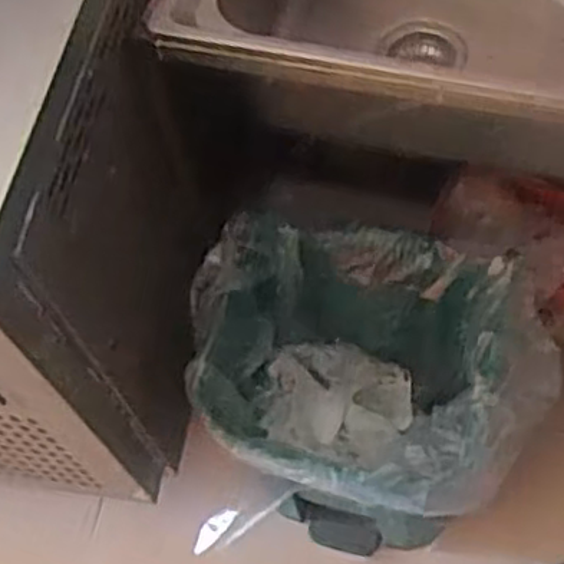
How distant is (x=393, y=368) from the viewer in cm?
117.7

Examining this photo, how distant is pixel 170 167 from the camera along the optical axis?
45.03 inches

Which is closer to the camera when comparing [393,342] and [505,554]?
[393,342]

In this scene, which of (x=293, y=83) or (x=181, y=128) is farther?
(x=181, y=128)

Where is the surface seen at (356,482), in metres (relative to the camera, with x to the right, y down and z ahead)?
(0.081, 0.218, 0.968)

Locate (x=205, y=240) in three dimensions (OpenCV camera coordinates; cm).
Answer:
(-10.3, -5.7, 122.7)

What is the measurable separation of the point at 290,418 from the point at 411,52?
0.502m

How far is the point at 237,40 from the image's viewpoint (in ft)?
2.852

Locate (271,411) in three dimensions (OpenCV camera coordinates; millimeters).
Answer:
(-13, 170, 1182)

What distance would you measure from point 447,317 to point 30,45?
0.594 meters

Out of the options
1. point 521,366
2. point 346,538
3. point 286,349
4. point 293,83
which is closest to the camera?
point 293,83

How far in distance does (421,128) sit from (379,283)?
0.808 ft

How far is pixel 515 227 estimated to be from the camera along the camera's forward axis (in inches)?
45.36

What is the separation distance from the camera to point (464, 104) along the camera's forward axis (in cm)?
83.1

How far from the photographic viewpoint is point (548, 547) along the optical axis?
1.366 meters

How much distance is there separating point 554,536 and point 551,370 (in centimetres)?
42.8

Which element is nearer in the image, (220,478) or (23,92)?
(23,92)

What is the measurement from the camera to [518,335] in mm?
1065

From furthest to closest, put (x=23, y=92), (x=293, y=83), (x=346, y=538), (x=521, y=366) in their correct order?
1. (x=346, y=538)
2. (x=521, y=366)
3. (x=293, y=83)
4. (x=23, y=92)

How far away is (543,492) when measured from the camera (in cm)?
139.0

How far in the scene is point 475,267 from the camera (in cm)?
109.8

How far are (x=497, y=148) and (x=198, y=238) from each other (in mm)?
465

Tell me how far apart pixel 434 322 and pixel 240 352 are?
252 millimetres
